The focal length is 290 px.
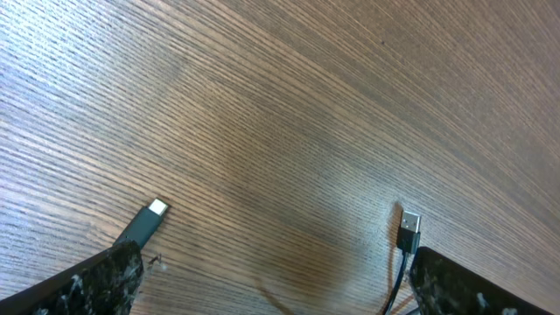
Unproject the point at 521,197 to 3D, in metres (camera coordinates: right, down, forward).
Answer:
(0.216, 0.035, 0.251)

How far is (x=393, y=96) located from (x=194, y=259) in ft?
0.518

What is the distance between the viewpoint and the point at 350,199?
188mm

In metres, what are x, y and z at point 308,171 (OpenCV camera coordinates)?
(0.017, 0.008, 0.174)

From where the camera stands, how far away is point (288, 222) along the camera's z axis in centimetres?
17.6

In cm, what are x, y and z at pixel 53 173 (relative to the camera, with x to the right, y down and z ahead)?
(-10.5, 0.7, 12.9)

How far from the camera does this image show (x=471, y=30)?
19.6 cm

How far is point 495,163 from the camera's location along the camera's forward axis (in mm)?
231

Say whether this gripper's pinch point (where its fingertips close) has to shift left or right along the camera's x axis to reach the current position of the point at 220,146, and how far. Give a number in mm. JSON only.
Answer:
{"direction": "left", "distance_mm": 32}

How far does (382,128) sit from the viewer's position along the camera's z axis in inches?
7.32

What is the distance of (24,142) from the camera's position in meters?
0.123

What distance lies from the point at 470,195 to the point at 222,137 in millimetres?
203

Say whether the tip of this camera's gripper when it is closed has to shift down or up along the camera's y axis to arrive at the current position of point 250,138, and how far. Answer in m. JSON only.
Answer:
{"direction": "up", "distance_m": 0.045}

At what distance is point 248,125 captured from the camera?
0.156m

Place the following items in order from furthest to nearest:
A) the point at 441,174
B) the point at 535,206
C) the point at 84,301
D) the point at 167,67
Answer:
the point at 535,206 > the point at 441,174 > the point at 167,67 > the point at 84,301

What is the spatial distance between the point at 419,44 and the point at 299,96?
0.299 ft

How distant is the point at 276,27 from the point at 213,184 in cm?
9.1

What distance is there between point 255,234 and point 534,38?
25.7cm

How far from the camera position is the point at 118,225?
0.469ft

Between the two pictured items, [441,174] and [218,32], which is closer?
[218,32]

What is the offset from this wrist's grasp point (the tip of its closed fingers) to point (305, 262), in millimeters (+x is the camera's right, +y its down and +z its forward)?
(17, 34, 90)

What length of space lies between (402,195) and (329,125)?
0.262ft

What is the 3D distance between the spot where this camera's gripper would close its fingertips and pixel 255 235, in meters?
0.077

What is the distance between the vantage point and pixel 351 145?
180 millimetres

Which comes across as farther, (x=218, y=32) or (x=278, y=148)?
(x=278, y=148)

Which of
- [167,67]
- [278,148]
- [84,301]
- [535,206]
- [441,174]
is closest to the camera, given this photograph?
[84,301]

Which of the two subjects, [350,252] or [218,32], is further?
[350,252]
